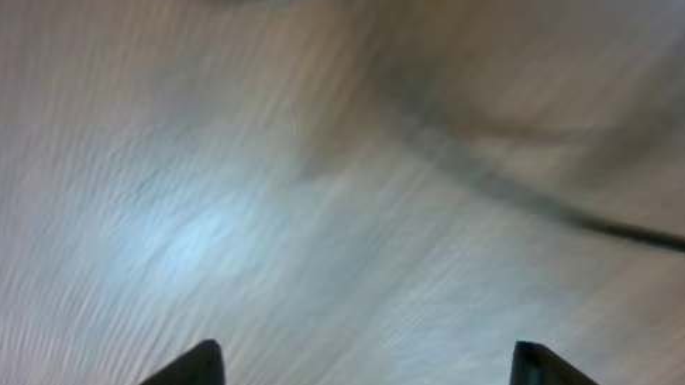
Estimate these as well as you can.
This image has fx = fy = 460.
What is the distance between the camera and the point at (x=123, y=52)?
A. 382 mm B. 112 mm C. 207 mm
B

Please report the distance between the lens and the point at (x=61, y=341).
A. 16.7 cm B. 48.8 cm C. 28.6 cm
A

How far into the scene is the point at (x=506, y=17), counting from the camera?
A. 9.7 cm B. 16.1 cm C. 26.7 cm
A

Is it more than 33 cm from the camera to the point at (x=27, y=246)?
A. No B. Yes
A

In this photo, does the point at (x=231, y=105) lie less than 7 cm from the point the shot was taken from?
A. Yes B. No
B

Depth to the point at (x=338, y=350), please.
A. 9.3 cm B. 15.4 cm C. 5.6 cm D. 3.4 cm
B

